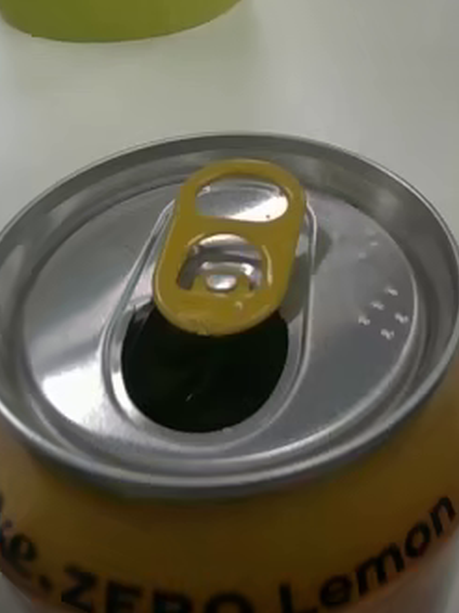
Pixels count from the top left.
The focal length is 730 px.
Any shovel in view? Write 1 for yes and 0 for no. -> 0
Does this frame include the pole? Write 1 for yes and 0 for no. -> 0
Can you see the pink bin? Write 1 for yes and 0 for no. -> 0
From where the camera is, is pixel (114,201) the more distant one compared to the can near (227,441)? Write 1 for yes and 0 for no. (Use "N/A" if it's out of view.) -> 1
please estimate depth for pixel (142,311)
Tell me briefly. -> Close to 3 in.
